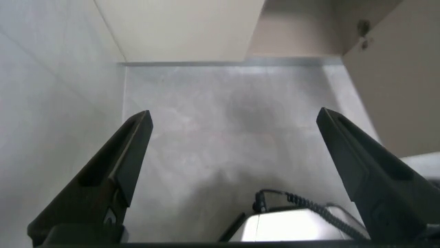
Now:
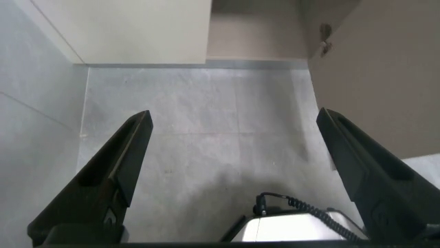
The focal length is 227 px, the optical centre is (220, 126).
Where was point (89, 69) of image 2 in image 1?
[128, 68]
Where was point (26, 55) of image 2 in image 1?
[85, 55]
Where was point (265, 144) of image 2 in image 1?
[301, 139]
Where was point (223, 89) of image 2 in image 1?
[258, 86]
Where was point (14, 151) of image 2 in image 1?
[78, 149]
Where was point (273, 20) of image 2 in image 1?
[307, 17]
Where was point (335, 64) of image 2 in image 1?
[377, 59]
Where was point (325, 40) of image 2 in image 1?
[364, 35]
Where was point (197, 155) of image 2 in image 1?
[237, 151]
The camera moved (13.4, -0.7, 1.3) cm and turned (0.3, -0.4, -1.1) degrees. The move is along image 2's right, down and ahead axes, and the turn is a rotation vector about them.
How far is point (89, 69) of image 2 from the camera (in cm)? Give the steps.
In image 1: (128, 68)
Lens distortion: small
Corrected for the turn = (128, 68) rotated by (-0.3, 0.4, 1.1) degrees = (131, 68)
Parallax in x = 131 - 89 = 42 px
Pixels from centre = 131 - 220 = -89 px
Depth = (focal length * move right - pixels from centre * move ahead) / parallax = (227 * 13.4 - (-89) * 1.3) / 42 = (3041.8 - (-115.7)) / 42 = 3157.5 / 42 = 75.2 cm
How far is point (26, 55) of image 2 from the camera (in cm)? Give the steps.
In image 1: (85, 55)
Lens distortion: small
Corrected for the turn = (85, 55) rotated by (-0.3, 0.4, 1.1) degrees = (89, 54)
Parallax in x = 89 - 26 = 63 px
Pixels from centre = 89 - 220 = -131 px
Depth = (focal length * move right - pixels from centre * move ahead) / parallax = (227 * 13.4 - (-131) * 1.3) / 63 = (3041.8 - (-170.3)) / 63 = 3212.1 / 63 = 51.0 cm
